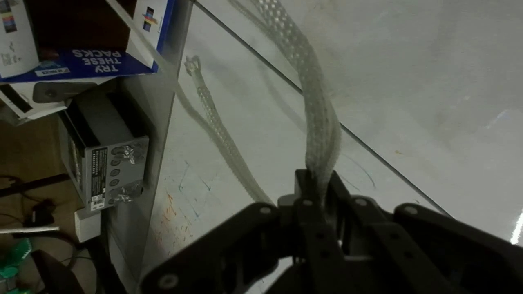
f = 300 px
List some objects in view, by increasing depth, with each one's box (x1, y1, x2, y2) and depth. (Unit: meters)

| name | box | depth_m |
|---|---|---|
| gray cardboard box | [59, 88, 149, 212] | 0.661 |
| green plastic object | [0, 238, 32, 278] | 0.946 |
| small white box | [74, 209, 101, 243] | 1.056 |

